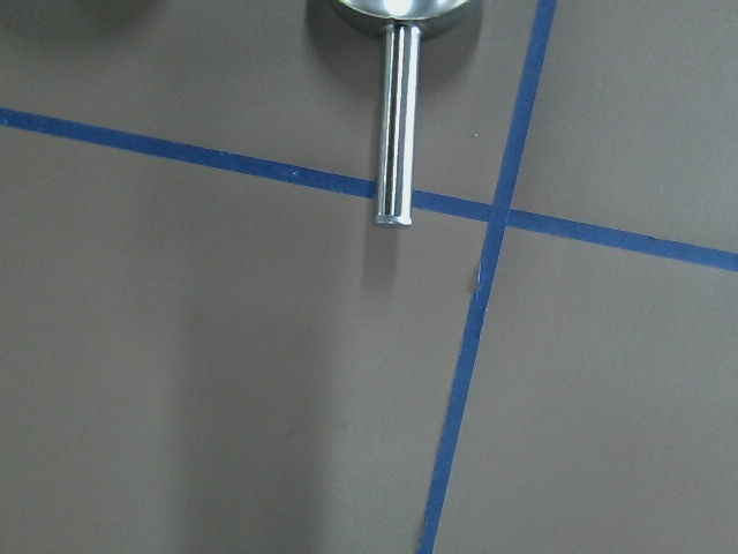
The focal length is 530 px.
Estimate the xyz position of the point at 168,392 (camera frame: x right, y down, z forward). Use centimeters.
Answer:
(-11.9, 6.9, 31.4)

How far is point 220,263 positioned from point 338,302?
0.234 feet

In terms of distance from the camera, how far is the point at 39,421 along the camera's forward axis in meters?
0.318

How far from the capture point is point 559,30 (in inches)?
11.47

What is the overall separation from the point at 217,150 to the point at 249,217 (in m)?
0.042

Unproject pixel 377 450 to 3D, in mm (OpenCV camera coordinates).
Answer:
(4, 103, 314)

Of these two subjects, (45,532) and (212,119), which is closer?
(212,119)

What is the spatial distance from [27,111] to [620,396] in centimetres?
37.8

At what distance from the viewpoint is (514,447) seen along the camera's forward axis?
31.1 cm

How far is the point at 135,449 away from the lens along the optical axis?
0.318 metres

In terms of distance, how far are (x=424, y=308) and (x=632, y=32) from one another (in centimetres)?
18.9

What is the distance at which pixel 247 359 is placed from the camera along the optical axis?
311 millimetres

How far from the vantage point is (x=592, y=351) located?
0.305 meters

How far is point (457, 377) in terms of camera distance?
0.309 m

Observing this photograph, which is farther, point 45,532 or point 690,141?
point 45,532

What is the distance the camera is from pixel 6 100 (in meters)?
0.303

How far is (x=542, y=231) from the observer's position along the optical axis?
11.84 inches

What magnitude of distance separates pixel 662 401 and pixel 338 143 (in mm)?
237

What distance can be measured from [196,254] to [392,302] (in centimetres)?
11.6

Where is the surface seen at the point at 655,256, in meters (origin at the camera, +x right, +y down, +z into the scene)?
(0.161, -0.010, 0.300)
